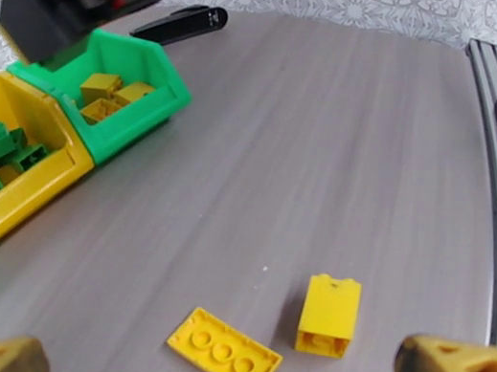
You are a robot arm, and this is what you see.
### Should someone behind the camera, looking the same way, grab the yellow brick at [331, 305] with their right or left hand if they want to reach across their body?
Left.

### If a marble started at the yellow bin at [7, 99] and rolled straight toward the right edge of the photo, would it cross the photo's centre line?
Yes.

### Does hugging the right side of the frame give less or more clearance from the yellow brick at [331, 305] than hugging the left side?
Less.

